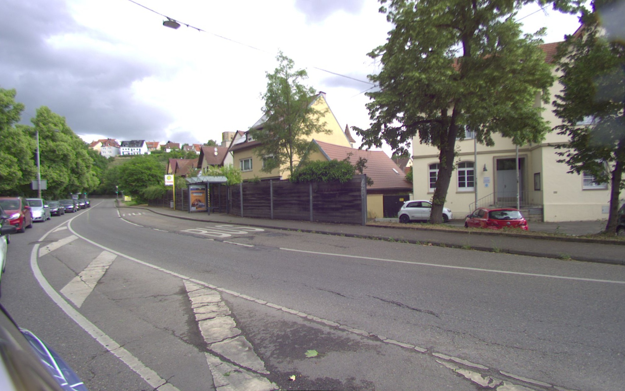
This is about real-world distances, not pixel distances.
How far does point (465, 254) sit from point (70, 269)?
8.93 m

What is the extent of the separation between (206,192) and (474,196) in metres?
20.7

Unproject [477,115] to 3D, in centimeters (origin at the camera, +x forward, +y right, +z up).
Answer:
(1406, 733, 332)

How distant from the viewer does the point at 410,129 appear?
14.7 m

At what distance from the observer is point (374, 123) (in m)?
15.0

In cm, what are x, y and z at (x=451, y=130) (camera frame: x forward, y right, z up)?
(1547, 687, 294)

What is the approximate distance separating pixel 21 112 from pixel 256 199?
34.2 meters

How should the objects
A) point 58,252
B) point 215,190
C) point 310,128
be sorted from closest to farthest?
point 58,252, point 310,128, point 215,190

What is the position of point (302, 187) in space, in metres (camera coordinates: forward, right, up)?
(15.84, -0.27, 0.35)

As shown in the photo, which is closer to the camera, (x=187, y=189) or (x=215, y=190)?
(x=215, y=190)

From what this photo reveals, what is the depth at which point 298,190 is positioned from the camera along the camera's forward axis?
16.1m

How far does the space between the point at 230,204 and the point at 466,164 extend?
19325 mm

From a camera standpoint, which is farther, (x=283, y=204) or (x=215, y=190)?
(x=215, y=190)

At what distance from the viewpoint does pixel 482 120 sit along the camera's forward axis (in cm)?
1424

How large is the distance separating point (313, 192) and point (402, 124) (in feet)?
18.8

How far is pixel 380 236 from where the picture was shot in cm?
1046

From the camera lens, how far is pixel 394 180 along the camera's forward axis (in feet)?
112

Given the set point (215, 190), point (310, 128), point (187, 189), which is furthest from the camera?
point (187, 189)

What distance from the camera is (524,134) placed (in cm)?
1379

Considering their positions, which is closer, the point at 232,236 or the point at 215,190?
the point at 232,236

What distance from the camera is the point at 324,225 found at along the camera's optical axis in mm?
14273

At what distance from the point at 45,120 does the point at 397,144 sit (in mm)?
57410

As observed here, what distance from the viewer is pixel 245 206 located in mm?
19385
